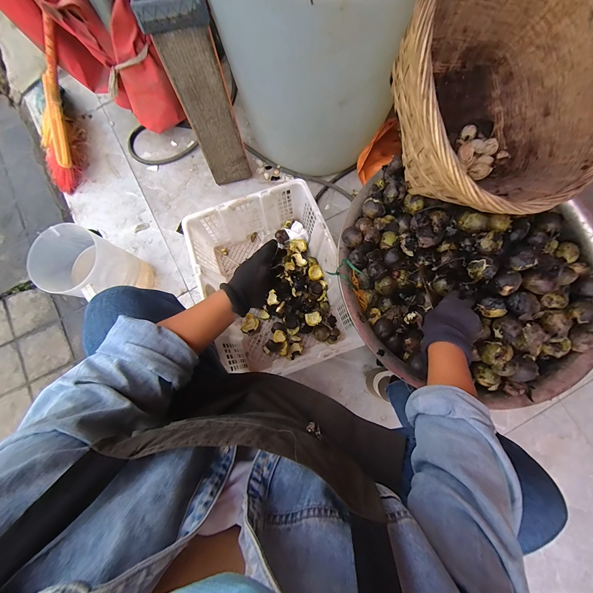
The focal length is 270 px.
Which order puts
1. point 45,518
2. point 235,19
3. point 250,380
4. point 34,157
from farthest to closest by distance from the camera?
point 34,157 > point 235,19 > point 250,380 > point 45,518

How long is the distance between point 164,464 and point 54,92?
116.8 cm

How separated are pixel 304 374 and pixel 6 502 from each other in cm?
65.7

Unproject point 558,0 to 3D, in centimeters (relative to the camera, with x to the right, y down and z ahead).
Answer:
(46.5, -52.6, 47.4)

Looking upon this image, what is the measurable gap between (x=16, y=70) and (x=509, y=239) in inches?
69.01

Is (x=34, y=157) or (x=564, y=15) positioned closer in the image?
(x=564, y=15)

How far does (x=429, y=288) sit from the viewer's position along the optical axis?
54.9 centimetres

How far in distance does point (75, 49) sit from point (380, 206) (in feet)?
3.090

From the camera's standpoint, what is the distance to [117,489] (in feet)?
0.650

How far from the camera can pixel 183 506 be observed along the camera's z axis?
0.653 feet

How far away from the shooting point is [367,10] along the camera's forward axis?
433 millimetres

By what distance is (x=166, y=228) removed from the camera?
34.82 inches

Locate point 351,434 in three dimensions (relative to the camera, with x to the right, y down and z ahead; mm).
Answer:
(93, 237, 456)

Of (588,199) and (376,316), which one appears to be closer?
(376,316)

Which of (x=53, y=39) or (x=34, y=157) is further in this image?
(x=34, y=157)

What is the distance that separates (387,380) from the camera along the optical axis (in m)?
0.695

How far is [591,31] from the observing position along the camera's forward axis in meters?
0.471

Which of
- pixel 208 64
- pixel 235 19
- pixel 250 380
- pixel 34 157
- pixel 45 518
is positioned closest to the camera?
pixel 45 518

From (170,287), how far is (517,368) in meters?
0.906

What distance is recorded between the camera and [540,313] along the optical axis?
0.525m

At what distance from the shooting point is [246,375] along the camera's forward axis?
0.470 m

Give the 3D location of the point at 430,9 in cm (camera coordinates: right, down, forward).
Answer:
(18.7, -40.1, 37.3)

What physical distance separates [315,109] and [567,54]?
48.6cm
